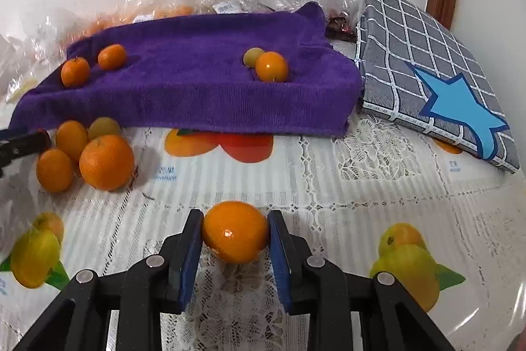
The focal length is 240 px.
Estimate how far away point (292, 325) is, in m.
0.092
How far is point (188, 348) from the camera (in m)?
0.085
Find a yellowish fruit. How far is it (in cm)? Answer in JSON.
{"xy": [410, 263], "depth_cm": 10.4}
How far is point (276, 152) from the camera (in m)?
0.168
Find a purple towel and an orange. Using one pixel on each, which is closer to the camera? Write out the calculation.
Purple towel: at (184, 74), depth ~ 24.4 cm
Orange: at (235, 230), depth ~ 9.8 cm
Depths: 9.8 < 24.4
Answer: orange
